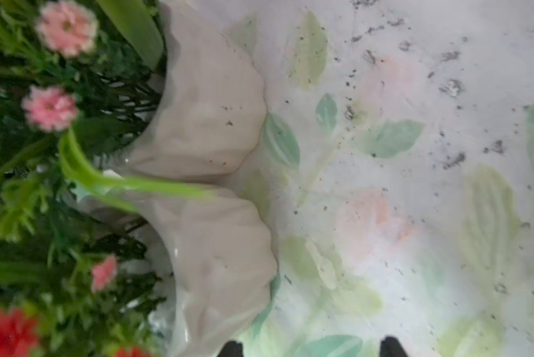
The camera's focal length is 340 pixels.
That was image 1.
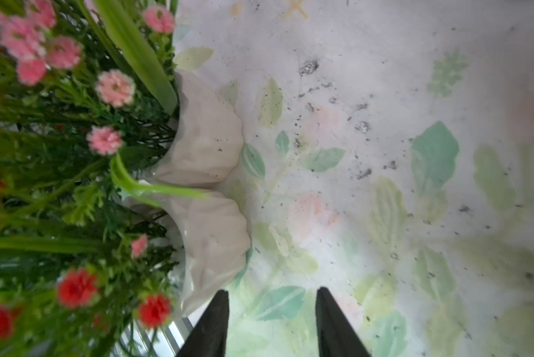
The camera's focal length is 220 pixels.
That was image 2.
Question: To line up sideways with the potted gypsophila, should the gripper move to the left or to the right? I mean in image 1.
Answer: Left

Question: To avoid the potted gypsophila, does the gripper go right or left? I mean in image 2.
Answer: Right

